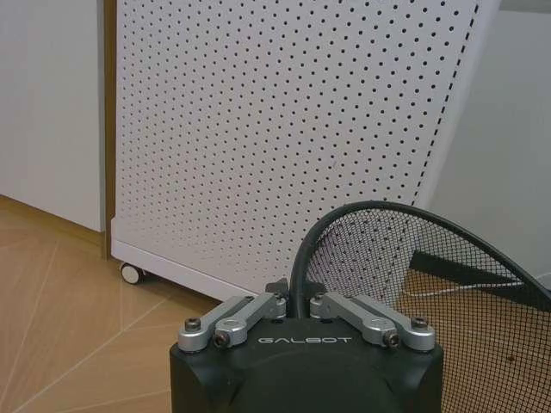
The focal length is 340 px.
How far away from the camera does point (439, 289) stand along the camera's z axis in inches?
36.41

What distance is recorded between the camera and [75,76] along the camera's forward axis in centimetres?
66.0

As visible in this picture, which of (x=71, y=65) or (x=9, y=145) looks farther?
(x=9, y=145)

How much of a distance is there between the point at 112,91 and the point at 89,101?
5.7 cm

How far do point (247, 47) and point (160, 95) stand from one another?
0.17 meters

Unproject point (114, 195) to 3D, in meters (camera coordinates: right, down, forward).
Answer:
(-0.344, -0.031, 0.713)

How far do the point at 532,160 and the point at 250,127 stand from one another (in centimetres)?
74.8

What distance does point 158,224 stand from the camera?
638 millimetres

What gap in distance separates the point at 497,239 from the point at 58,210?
1.12m

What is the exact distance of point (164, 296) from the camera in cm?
70.4

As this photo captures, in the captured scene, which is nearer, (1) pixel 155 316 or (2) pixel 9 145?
(1) pixel 155 316

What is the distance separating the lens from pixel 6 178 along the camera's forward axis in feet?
2.69

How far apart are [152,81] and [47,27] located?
0.962ft

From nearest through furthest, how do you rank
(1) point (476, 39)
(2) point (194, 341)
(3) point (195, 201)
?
(2) point (194, 341)
(1) point (476, 39)
(3) point (195, 201)

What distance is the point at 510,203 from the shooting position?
88.1 centimetres

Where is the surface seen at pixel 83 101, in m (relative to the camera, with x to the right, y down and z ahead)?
(-0.384, -0.218, 0.669)

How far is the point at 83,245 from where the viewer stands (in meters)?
0.83

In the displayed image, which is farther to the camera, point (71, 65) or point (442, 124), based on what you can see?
point (71, 65)

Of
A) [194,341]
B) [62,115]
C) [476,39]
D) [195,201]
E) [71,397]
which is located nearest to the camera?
[194,341]

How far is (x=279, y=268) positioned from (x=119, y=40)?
0.47m

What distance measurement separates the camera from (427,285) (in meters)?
0.93

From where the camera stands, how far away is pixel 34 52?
68.4cm

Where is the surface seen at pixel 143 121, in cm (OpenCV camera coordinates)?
(-23.3, -15.5, 58.9)
